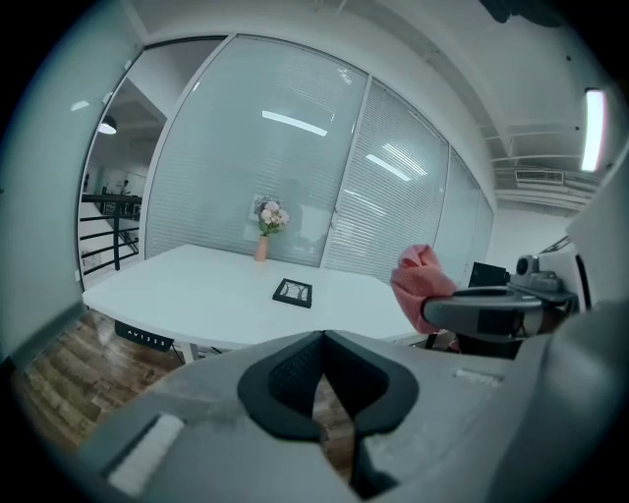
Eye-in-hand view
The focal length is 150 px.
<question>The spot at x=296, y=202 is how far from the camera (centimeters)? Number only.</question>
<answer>78.7</answer>
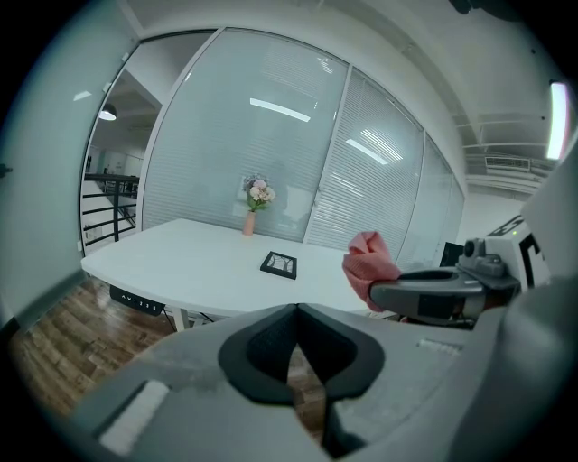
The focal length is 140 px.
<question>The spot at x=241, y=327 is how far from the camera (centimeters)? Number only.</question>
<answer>6.9</answer>
